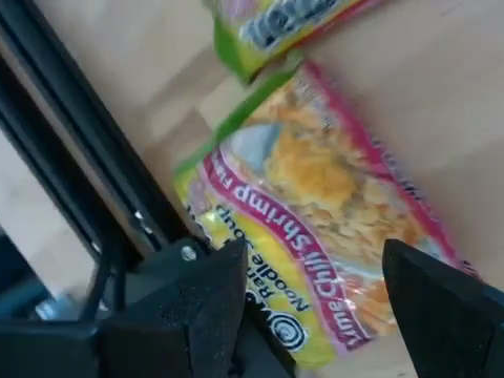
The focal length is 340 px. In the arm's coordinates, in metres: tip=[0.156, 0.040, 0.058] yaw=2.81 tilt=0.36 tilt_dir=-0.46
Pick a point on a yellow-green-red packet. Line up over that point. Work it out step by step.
Yellow-green-red packet: pixel (332, 210)
Spot straight below the gripper: (336, 216)
Error right in the picture ≈ -0.002 m
Error up in the picture ≈ 0.003 m
Picture right, in the arm's axes = (cos(yaw), sin(yaw)) = (cos(2.81), sin(2.81)) = (-0.946, 0.326)
Picture up, in the arm's axes = (-sin(yaw), cos(yaw)) = (-0.326, -0.946)
Move = error right * picture right + error up * picture up = -0.002 * (-0.946, 0.326) + 0.003 * (-0.326, -0.946) = (0.001, -0.003) m
Target = tip + move = (0.156, 0.040) + (0.001, -0.003) = (0.157, 0.037) m
Length of the move = sqrt(0.001^2 + (-0.003)^2) = 0.003 m
Lined up already (within 0.02 m)? 0.003 < 0.02, so yes
